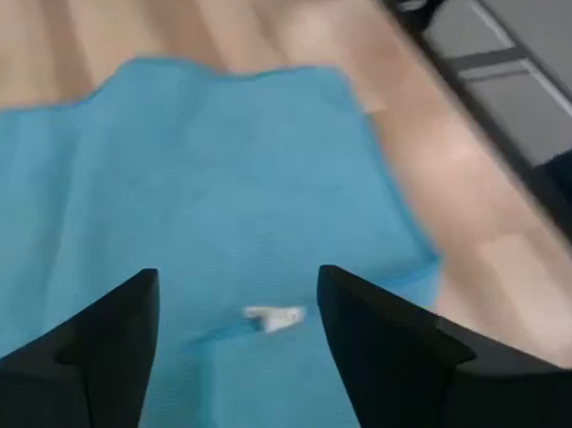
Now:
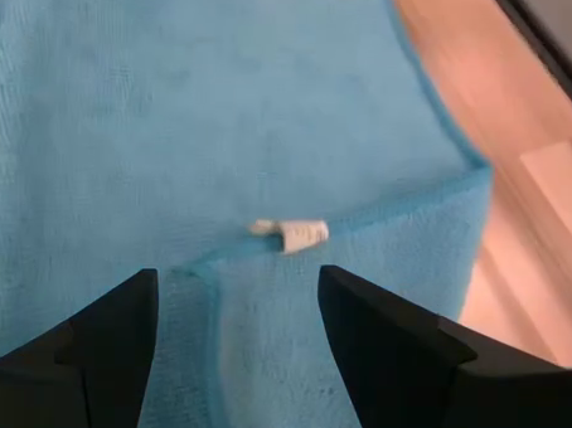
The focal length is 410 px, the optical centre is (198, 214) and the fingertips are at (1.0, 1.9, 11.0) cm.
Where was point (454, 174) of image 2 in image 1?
[414, 264]
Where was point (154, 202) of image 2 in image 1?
[172, 293]
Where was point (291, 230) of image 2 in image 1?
[274, 315]
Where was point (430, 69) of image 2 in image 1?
[397, 176]
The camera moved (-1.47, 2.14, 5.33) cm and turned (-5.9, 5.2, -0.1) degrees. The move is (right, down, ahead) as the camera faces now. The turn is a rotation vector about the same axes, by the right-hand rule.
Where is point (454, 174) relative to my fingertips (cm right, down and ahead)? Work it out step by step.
Match in image 1: (414, 264)
Lens distortion: small
With the camera's turn undone = (414, 264) rotated by (5.9, -5.2, 0.1) degrees = (367, 221)
Shift in x = 367 - 454 = -87 px
Pixels from centre = 367 - 198 = 169 px
Depth = (focal length * move right - pixels from centre * move ahead) / shift = (410 * (-1.47) - 169 * 5.33) / (-87) = (-602.7 - 900.77) / (-87) = -1503.47 / (-87) = 17.3 cm
Right of the camera = (x - centre x) * depth / focal length = (454 - 198) * 17.3 / 410 = 10.8 cm
Down from the camera = (y - centre y) * depth / focal length = (174 - 214) * 17.3 / 410 = -1.7 cm
From the fingertips = (right, down, depth) - fingertips = (10.8, -1.7, 17.3) - (1.0, 1.9, 11.0) = (9.8, -3.6, 6.3) cm
Between the fingers? no
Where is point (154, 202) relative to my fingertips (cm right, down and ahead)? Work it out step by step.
Match in image 1: (172, 293)
Lens distortion: small
With the camera's turn undone = (172, 293) rotated by (5.9, -5.2, 0.1) degrees = (135, 250)
Shift in y = 250 - 202 = 48 px
Pixels from centre = 250 - 214 = 36 px
Depth = (focal length * move down - pixels from centre * move ahead) / shift = (410 * 2.14 - 36 * 5.33) / 48 = (877.4 - 191.88) / 48 = 685.52 / 48 = 14.3 cm
Right of the camera = (x - centre x) * depth / focal length = (154 - 198) * 14.3 / 410 = -1.5 cm
Down from the camera = (y - centre y) * depth / focal length = (202 - 214) * 14.3 / 410 = -0.4 cm
From the fingertips = (right, down, depth) - fingertips = (-1.5, -0.4, 14.3) - (1.0, 1.9, 11.0) = (-2.5, -2.3, 3.3) cm
Between the fingers? no
